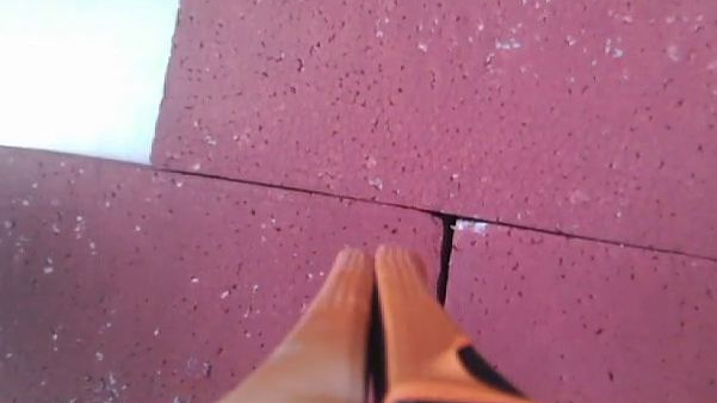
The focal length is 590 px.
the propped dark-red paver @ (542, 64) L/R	Right
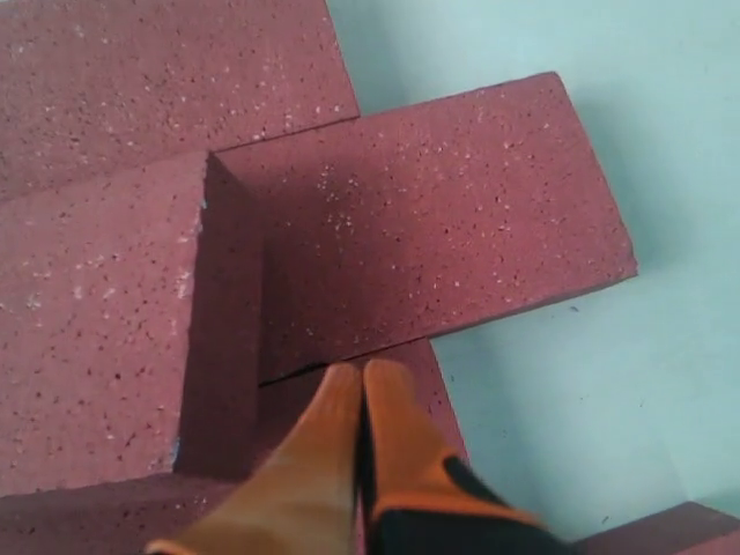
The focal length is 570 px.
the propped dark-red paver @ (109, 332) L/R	Left
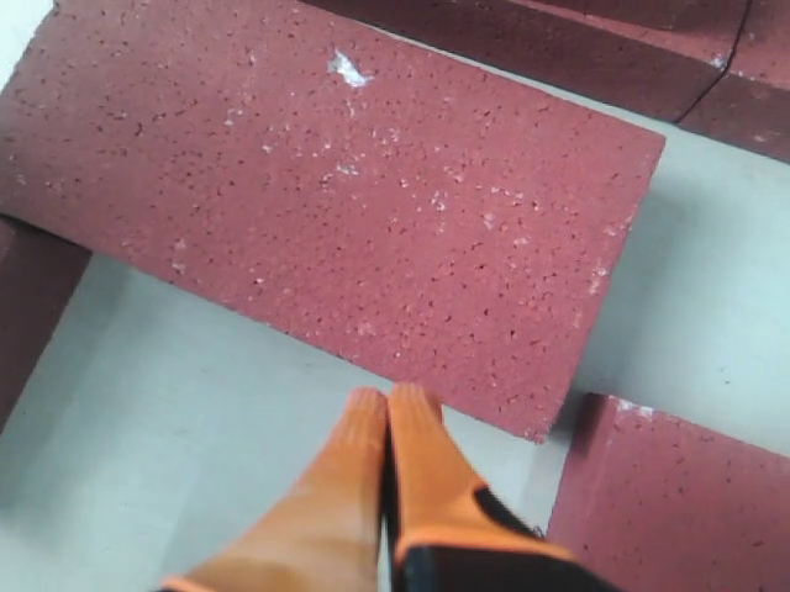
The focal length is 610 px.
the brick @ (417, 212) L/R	Right
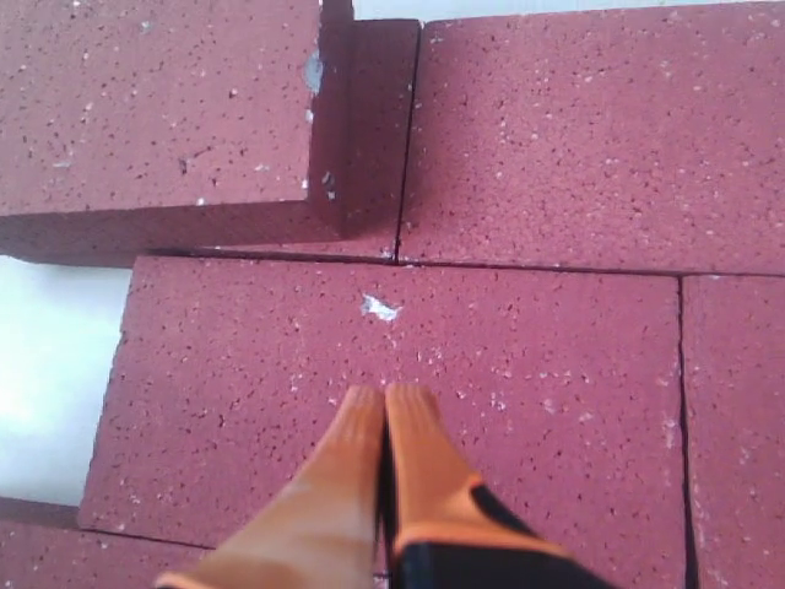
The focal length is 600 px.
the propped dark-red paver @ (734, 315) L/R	Right
